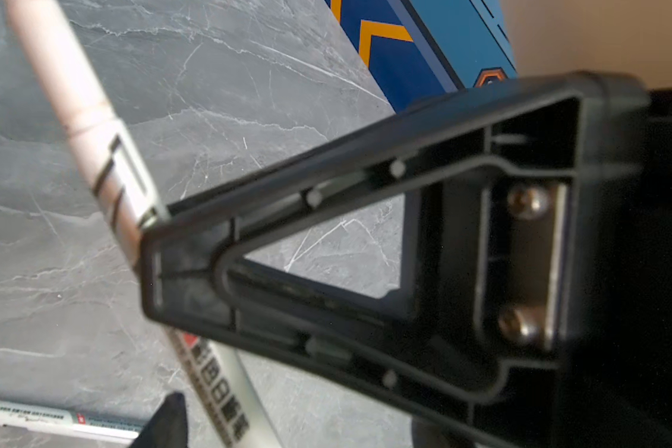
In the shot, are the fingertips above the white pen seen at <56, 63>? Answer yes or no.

no

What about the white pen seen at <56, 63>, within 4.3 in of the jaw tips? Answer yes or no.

yes

